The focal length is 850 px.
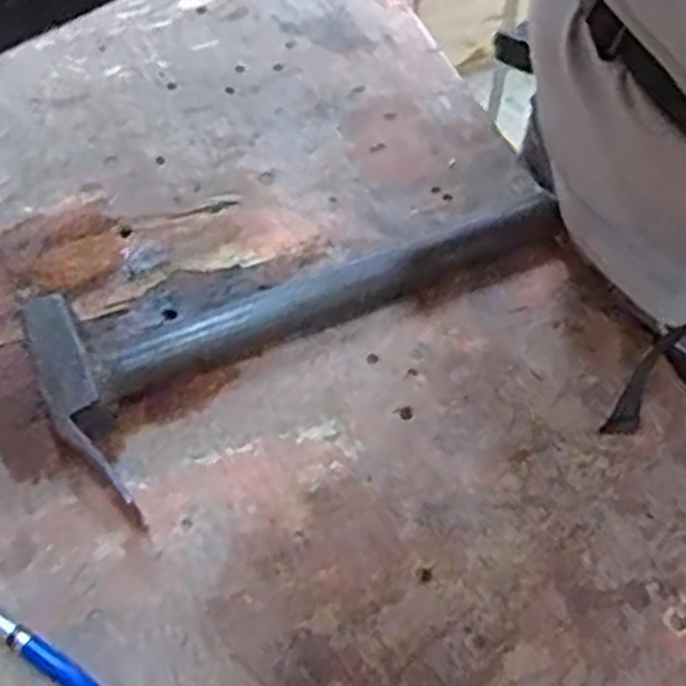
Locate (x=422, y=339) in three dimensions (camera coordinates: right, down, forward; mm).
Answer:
(44, -2, 468)

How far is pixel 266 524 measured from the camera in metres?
0.415

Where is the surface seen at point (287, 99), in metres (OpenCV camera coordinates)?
(-0.037, -0.162, 0.570)

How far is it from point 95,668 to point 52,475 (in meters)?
0.096

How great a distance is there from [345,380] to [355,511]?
2.87 inches

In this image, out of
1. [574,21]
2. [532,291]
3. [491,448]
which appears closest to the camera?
[574,21]

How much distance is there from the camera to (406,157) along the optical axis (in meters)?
0.541

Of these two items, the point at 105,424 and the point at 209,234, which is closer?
the point at 105,424

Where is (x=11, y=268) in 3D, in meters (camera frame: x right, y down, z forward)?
(-0.184, -0.042, 0.493)

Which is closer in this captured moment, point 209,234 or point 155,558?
point 155,558

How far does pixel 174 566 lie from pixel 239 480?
5.0 cm

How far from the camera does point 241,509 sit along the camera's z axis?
0.418 metres

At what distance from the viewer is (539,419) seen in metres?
0.441

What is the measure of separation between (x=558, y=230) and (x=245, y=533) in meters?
0.247

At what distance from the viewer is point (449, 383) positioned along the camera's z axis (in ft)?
1.486

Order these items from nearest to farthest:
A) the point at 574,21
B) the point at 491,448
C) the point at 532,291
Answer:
the point at 574,21
the point at 491,448
the point at 532,291

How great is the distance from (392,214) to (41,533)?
260mm

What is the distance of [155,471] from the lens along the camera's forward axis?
1.406 feet

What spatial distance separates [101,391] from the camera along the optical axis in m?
0.421

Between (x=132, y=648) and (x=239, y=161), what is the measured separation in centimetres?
29.3

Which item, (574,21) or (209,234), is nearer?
(574,21)

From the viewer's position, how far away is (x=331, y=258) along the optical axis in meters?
0.499

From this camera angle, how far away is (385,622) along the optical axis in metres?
0.389
